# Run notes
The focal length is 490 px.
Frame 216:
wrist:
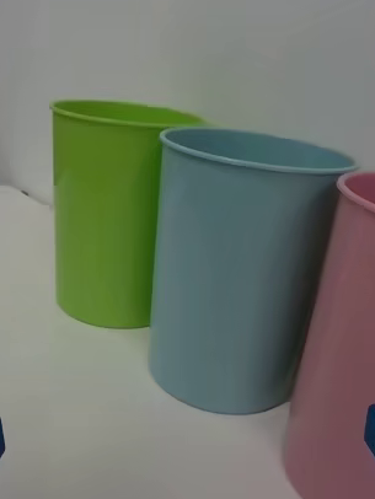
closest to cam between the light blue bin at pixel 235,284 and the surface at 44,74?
It looks like the light blue bin at pixel 235,284 is nearer.
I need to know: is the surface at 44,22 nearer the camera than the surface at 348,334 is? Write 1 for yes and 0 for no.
0
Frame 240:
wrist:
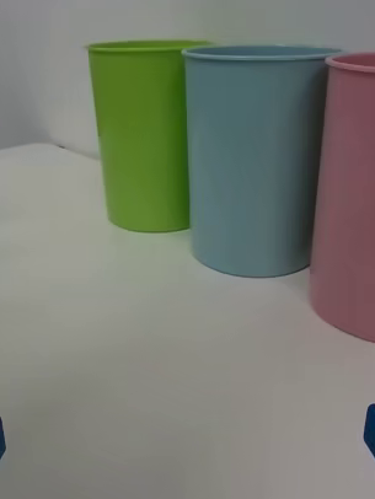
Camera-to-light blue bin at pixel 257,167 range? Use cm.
Estimated at 48 centimeters.
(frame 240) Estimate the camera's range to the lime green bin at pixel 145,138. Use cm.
I'd estimate 59 centimeters.
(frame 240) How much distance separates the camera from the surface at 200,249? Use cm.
About 56 centimeters.
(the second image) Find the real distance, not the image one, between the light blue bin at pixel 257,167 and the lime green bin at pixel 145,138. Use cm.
Just about 17 centimeters.
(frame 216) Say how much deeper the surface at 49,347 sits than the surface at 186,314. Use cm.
8 centimeters, approximately.
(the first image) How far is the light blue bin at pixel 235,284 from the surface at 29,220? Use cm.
About 54 centimeters apart.
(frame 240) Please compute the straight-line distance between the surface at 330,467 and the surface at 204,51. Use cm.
approx 44 centimeters
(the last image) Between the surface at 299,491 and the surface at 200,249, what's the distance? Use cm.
Around 31 centimeters.
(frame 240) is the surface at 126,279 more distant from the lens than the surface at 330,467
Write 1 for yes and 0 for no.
1
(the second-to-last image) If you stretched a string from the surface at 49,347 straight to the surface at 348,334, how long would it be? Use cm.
I get 31 centimeters.
